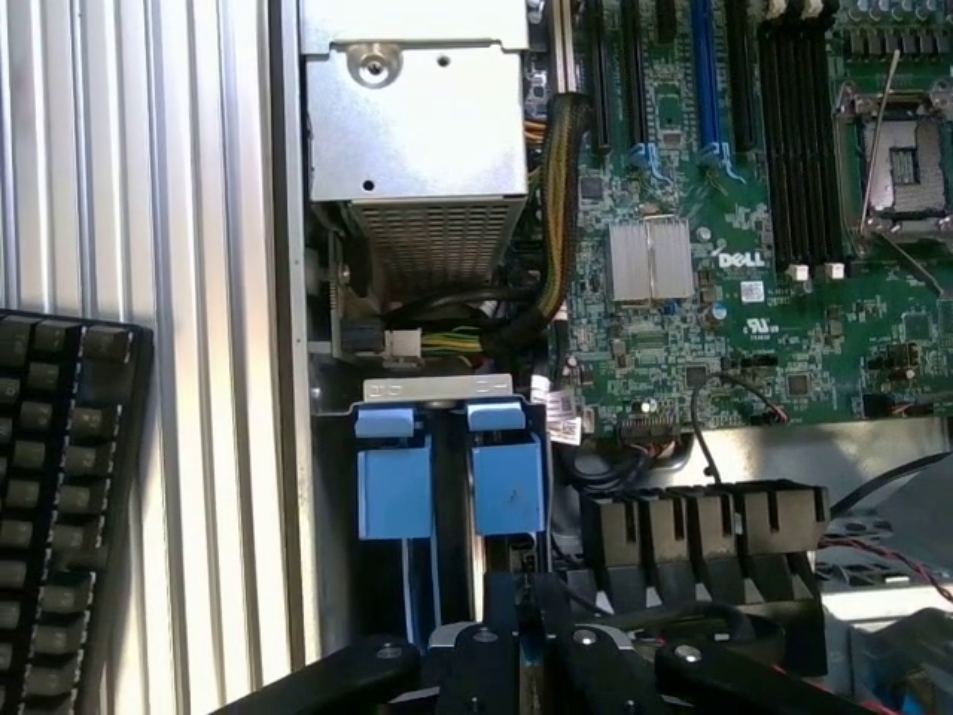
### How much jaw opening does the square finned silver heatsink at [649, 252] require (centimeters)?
Approximately 4 cm.

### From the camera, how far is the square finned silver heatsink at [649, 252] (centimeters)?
About 31 cm.

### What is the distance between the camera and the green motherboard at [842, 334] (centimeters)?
It's roughly 32 cm from the lens.

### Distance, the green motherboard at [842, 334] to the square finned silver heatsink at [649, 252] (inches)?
It comes to 5 in.

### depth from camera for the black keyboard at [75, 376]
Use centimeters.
I'd say 29 cm.

